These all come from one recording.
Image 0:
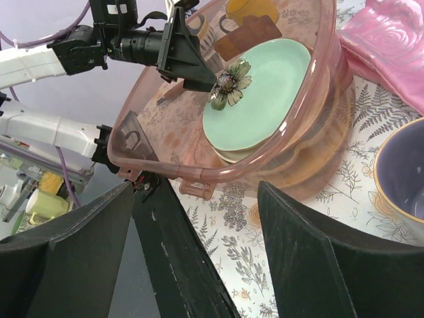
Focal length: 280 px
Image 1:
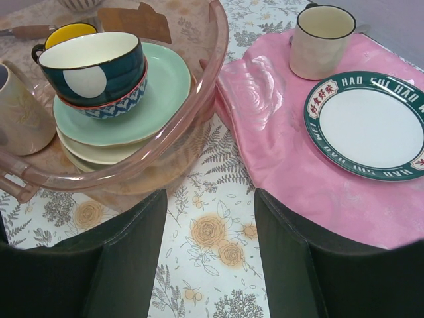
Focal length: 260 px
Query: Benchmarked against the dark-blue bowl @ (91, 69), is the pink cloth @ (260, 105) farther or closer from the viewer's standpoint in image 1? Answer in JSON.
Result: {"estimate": "farther"}
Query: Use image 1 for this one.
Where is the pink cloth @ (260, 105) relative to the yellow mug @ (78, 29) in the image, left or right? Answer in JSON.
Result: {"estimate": "right"}
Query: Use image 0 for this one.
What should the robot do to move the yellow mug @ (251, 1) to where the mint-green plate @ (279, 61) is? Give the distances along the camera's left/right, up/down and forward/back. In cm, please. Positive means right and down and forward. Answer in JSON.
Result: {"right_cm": 4, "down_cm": 11, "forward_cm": -3}
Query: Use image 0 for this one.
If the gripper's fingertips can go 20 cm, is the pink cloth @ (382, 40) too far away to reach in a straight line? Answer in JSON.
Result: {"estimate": true}
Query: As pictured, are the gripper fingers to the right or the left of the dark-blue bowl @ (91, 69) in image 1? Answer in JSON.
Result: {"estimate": "right"}
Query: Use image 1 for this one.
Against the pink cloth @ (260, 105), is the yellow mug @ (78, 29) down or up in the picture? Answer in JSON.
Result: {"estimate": "up"}
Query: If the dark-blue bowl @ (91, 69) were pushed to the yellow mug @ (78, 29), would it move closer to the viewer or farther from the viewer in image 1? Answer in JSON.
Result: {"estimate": "farther"}
